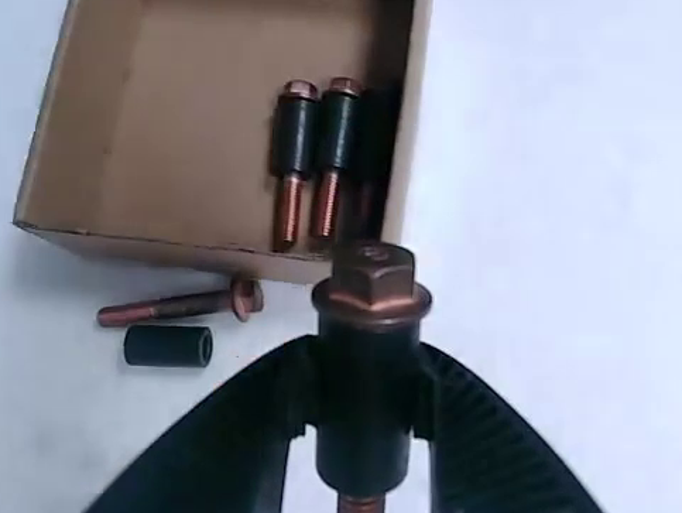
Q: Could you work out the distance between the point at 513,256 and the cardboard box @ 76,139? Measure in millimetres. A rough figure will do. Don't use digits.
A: Two hundred four millimetres.
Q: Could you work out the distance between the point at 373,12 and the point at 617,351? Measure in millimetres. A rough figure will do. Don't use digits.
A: Two hundred four millimetres.
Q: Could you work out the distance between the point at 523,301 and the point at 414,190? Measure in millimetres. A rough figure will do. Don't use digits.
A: Seventy-one millimetres.
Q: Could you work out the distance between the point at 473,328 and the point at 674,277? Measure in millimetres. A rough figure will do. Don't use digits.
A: Ninety-one millimetres.
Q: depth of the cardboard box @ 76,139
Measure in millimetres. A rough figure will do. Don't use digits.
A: Two hundred ninety-nine millimetres.
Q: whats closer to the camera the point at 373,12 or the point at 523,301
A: The point at 523,301.
